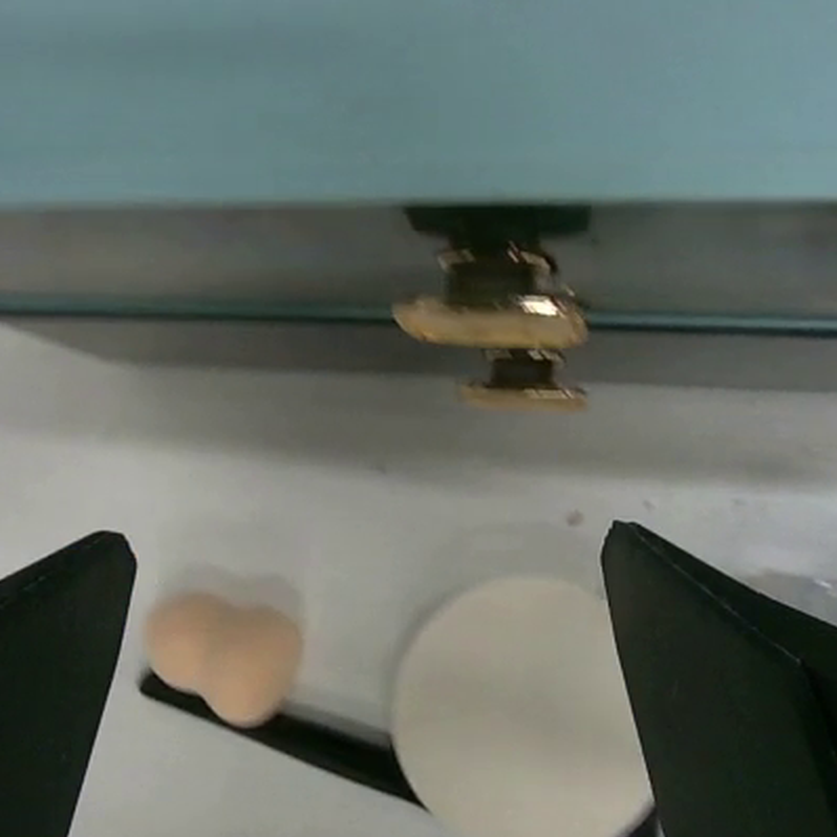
Question: After img = np.fliplr(img), which side of the peach sponge is the round puff on, right or left? Return JSON.
Answer: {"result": "left"}

Question: If the camera image were accidentally flipped horizontally twice, which side of the gripper would the round puff be on, right or left? Return JSON.
Answer: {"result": "right"}

Question: For a narrow frame that holds only half the photo, right or left, which half should go in so the peach sponge is excluded? Return JSON.
Answer: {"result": "right"}

